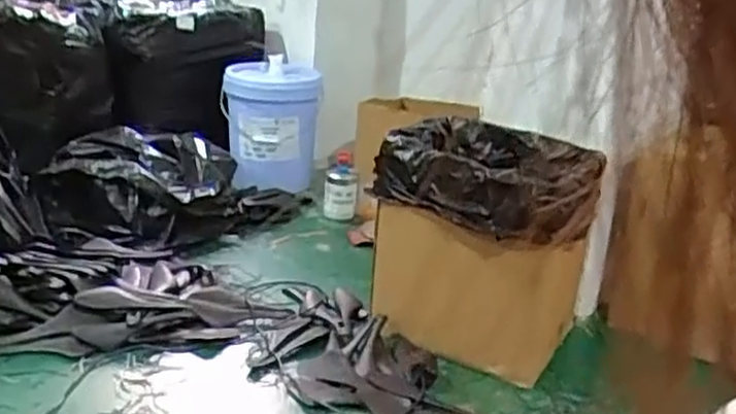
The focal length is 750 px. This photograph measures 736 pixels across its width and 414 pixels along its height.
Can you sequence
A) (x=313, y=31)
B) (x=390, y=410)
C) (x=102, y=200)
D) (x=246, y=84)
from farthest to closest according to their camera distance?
(x=313, y=31) → (x=246, y=84) → (x=102, y=200) → (x=390, y=410)

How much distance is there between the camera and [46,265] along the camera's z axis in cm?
148.0

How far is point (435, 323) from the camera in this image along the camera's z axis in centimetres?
148.2

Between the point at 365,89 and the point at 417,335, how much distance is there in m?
1.370

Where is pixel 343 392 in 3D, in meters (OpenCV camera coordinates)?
(-0.043, 0.334, 1.347)

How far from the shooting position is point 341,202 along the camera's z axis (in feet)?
6.727

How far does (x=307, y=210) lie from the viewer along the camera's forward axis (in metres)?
2.141

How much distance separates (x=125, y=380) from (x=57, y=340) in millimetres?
169

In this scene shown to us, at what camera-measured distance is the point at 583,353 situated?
1529 mm

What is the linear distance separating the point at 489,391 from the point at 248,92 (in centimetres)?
113.5

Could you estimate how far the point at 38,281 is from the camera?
4.764ft

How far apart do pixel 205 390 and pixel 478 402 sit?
501 millimetres

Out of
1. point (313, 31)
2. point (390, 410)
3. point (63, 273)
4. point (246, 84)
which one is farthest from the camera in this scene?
point (313, 31)

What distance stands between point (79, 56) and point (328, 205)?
76.2 cm

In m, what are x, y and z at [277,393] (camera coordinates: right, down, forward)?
(-0.162, 0.337, 1.351)

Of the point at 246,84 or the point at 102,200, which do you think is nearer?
the point at 102,200

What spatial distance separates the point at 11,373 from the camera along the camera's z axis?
1.326 m

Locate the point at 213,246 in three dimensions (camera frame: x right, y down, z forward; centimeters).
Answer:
(-38.0, 9.8, 185.2)

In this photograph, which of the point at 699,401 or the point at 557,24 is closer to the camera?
the point at 699,401

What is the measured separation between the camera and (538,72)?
1.586m

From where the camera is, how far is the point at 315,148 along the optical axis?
2.392m

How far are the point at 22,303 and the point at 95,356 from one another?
18.3 centimetres
